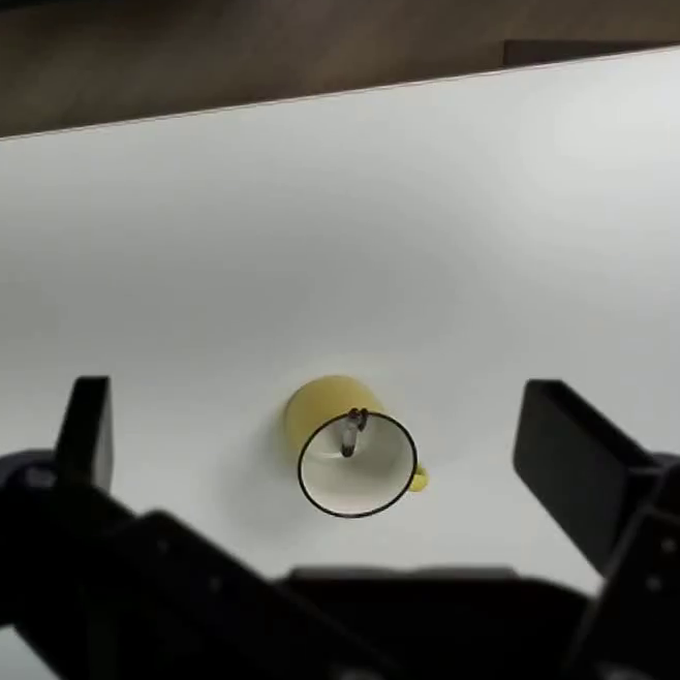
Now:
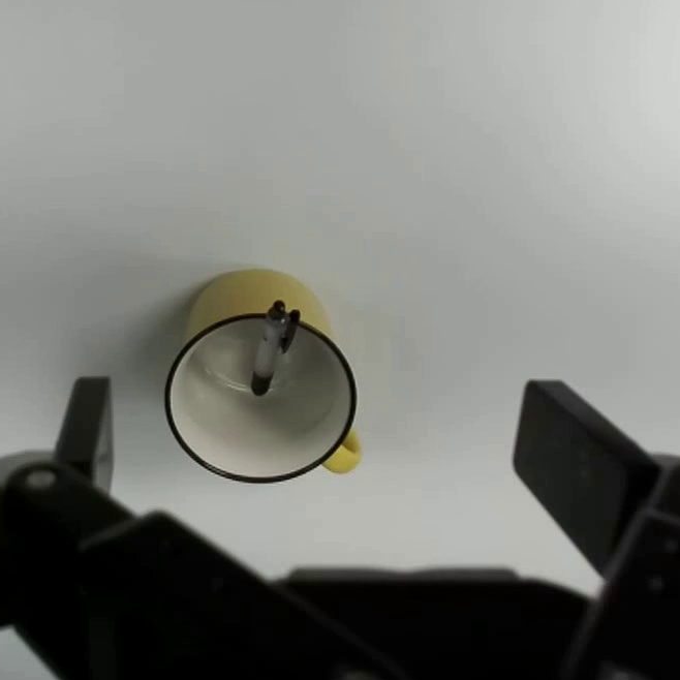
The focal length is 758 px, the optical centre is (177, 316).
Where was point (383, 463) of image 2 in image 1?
[441, 473]
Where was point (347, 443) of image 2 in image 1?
[418, 472]
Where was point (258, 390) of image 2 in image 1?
[347, 453]
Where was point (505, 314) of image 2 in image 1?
[485, 357]
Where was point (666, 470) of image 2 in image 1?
on the gripper
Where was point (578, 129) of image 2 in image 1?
[489, 240]
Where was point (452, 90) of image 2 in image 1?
[406, 242]
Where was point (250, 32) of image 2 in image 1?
[277, 248]
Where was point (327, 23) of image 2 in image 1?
[320, 229]
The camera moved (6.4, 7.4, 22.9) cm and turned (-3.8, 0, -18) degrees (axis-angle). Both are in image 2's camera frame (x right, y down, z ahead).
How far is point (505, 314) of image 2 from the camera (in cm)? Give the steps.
Match in image 1: (485, 357)
Lens distortion: small
With the camera's turn undone = (485, 357) rotated by (3.8, 0, 18) degrees = (464, 400)
Shift in y = 400 − 314 = 86 px
Pixels from centre = 400 − 316 = 84 px
Depth = (focal length × move down − pixels from centre × move ahead) / shift = (758 × 7.4 − 84 × 22.9) / 86 = (5609.2 − 1923.6) / 86 = 3685.6 / 86 = 42.9 cm
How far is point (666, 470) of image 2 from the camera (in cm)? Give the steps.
Match in image 1: it moves with the camera, so can't triangulate
Depth by eye ≈ 11.9 cm
